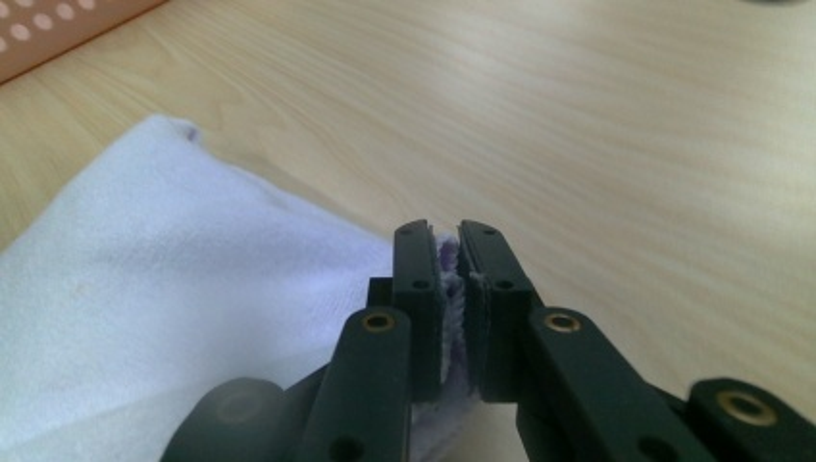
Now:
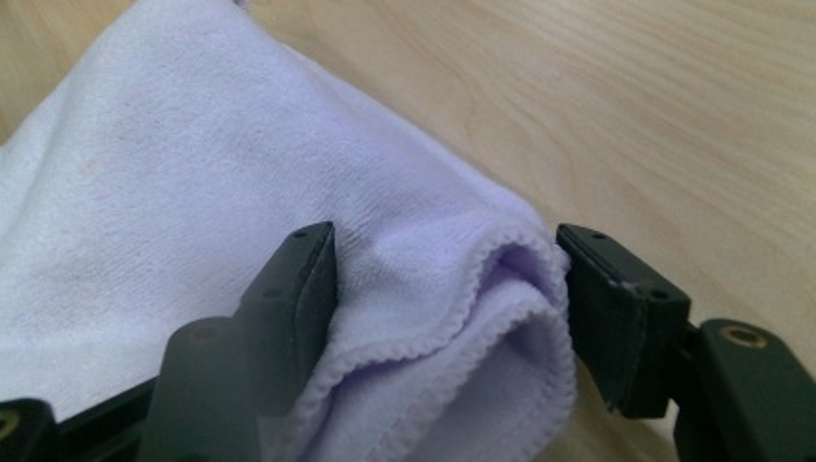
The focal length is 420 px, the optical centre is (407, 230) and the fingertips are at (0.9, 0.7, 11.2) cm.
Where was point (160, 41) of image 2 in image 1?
[132, 178]
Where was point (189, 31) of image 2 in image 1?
[157, 168]
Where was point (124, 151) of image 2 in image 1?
[106, 271]
